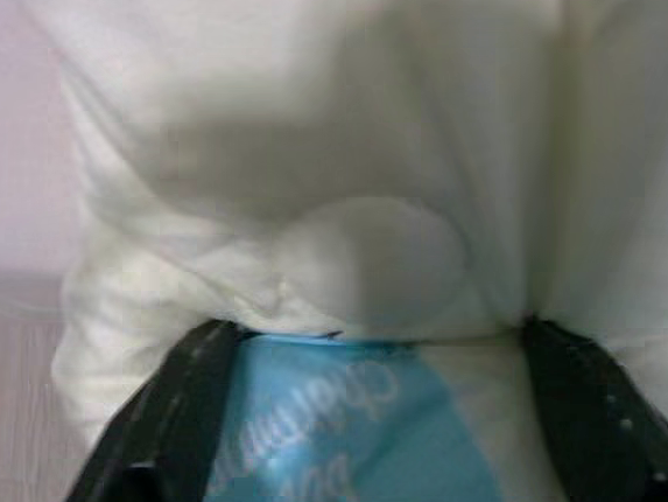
**Compare the depth of the spot at (498, 194) and the spot at (216, 248). Which is farther?**
spot at (216, 248)

**Find the depth of the spot at (367, 417). Report lengths in cm.**
9

**I need to know which is nearer the camera, the spot at (652, 287) or the spot at (78, 395).**
spot at (652, 287)

**If I'm looking through this camera, how far away is the spot at (215, 462), in cm?**
9

**From the spot at (471, 346), how far is the spot at (215, 462), in cm?**
6

**Where along the depth axis is the spot at (471, 346), counting from the camera, in cm?**
10

